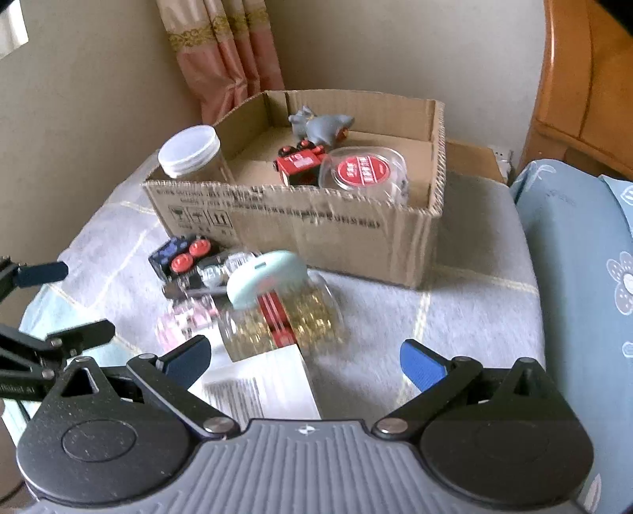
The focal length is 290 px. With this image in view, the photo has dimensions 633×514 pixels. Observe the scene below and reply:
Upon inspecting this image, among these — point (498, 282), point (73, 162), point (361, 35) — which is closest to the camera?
point (498, 282)

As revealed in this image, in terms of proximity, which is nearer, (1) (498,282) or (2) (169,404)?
(2) (169,404)

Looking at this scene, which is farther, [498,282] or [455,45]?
[455,45]

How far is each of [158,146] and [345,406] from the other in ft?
2.438

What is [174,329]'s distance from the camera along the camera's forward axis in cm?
19.9

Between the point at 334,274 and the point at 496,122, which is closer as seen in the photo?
the point at 334,274

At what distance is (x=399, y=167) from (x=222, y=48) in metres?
0.569

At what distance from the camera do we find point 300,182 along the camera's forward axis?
272 millimetres

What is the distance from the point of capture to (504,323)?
0.625ft

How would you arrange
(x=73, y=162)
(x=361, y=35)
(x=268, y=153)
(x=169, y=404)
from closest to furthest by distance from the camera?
1. (x=169, y=404)
2. (x=268, y=153)
3. (x=73, y=162)
4. (x=361, y=35)

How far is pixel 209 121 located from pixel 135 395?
804 mm

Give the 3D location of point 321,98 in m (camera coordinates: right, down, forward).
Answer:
(0.017, -0.237, 0.352)

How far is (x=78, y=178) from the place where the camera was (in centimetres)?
46.7

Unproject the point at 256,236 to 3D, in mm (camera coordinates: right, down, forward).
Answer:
(-42, -29, 233)

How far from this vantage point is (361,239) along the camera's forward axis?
0.194 meters

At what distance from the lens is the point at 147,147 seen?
2.004ft

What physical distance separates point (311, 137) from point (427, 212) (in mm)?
209

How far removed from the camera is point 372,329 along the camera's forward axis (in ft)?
0.677

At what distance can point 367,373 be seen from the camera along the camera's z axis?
18.7cm

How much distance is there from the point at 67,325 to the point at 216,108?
64.3 centimetres

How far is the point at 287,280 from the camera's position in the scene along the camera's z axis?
192 mm

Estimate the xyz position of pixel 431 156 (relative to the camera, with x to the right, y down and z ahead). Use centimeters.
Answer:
(15.0, -14.1, 31.8)

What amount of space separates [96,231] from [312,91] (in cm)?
35.1
